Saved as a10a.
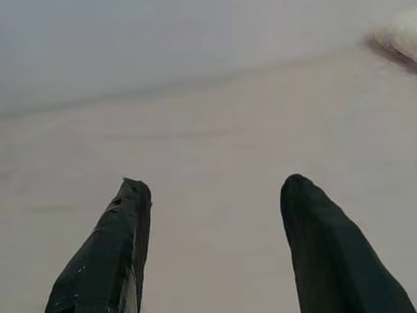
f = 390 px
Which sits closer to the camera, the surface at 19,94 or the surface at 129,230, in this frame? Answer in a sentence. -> The nearer one is the surface at 129,230.
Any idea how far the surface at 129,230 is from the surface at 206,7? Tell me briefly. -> Approximately 82.9 centimeters.
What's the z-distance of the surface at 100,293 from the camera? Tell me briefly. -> 6.3 centimeters or so.
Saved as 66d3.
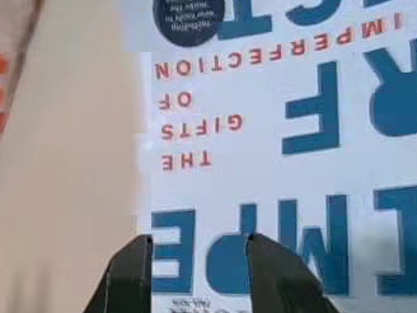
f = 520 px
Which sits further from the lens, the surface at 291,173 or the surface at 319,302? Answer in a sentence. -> The surface at 291,173 sits farther back.
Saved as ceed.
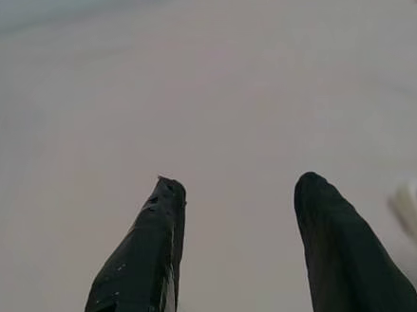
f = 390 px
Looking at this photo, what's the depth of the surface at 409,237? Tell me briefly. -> Maybe 35.5 centimeters.
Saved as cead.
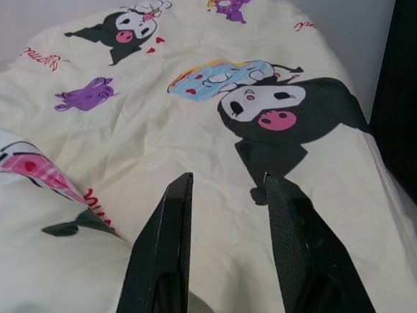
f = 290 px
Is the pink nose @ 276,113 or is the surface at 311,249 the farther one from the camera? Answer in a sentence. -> I'd go with the pink nose @ 276,113.
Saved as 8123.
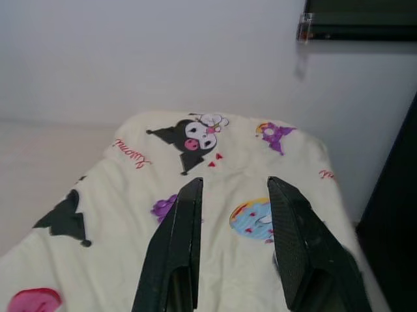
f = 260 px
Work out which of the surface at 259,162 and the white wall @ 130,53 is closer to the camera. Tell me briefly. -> Looks like the surface at 259,162.
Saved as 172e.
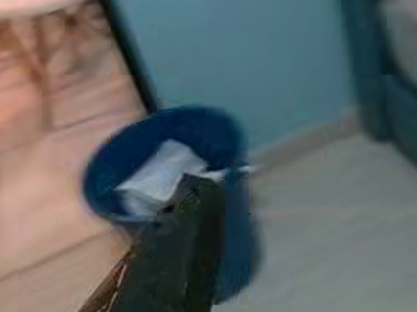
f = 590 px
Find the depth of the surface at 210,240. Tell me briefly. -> Looks like 9.4 centimeters.
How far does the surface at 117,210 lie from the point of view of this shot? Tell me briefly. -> About 107.6 centimeters from the camera.
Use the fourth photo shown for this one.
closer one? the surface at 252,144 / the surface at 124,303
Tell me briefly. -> Going with the surface at 124,303.
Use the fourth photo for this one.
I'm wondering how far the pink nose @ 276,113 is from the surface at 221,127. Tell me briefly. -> roughly 6.3 centimeters
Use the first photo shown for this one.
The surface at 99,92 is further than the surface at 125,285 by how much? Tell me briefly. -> About 78.8 centimeters.
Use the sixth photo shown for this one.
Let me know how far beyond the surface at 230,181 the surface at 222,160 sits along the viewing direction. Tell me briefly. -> 17.6 centimeters, approximately.
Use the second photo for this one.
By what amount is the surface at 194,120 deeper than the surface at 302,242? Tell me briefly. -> By about 4.7 centimeters.
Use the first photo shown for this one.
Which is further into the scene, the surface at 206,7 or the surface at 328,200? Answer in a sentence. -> The surface at 206,7 is further.
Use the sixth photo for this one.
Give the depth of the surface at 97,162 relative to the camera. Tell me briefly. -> About 106.4 centimeters.
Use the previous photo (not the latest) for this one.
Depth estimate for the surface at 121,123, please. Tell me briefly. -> Maybe 99.6 centimeters.
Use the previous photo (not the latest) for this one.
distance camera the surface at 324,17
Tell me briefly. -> Maybe 77.2 centimeters.
